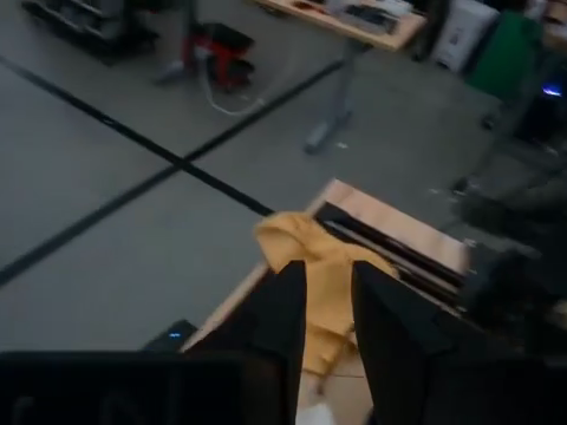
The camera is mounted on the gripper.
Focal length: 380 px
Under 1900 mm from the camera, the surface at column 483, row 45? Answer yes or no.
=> no
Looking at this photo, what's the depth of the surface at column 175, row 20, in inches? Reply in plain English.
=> From the viewpoint of this photo, the surface at column 175, row 20 is 146.8 in away.
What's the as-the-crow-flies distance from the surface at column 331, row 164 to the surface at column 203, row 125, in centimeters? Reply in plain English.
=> The surface at column 331, row 164 and the surface at column 203, row 125 sit about 88.5 cm from each other.
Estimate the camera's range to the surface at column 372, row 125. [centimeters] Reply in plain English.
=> The z-distance from the camera to the surface at column 372, row 125 is 298.1 cm.
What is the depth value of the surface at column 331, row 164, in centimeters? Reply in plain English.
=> The camera sees the surface at column 331, row 164 at a depth of 250.8 cm.
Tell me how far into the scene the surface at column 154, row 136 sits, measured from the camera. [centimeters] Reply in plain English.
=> The distance between the lens and the surface at column 154, row 136 is 239.6 cm.
